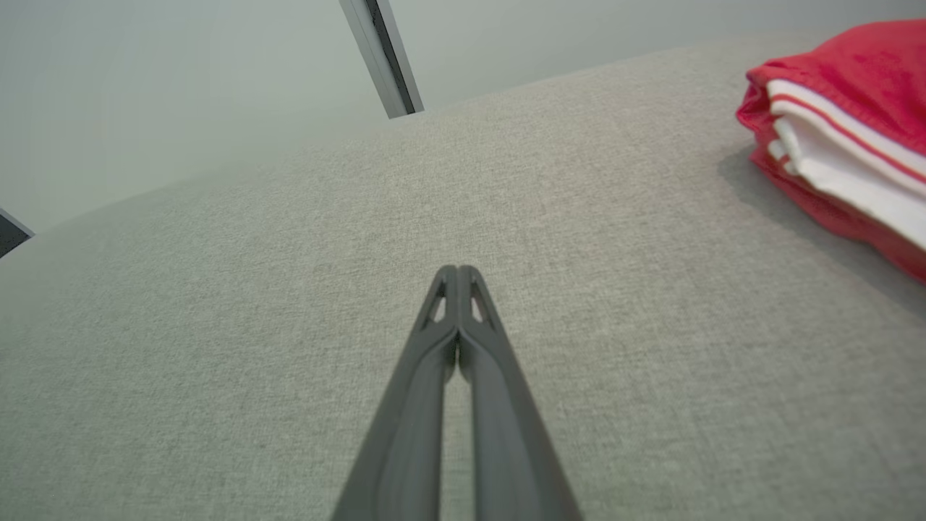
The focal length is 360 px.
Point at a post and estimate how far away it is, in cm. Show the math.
Location: (382, 58)
Edge pixels: (364, 61), (403, 47)
Apparent size = sqrt((403 - 364)^2 + (61 - 47)^2) = 41 px
Real size ≈ 7.0 cm
Depth = focal length * real size / apparent size = 360 * 7.0 / 41 = 61.5 cm
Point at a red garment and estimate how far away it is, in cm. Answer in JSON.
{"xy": [854, 80], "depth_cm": 13.3}
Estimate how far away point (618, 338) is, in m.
0.138
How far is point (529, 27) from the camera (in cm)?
57.2
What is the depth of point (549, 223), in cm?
18.6
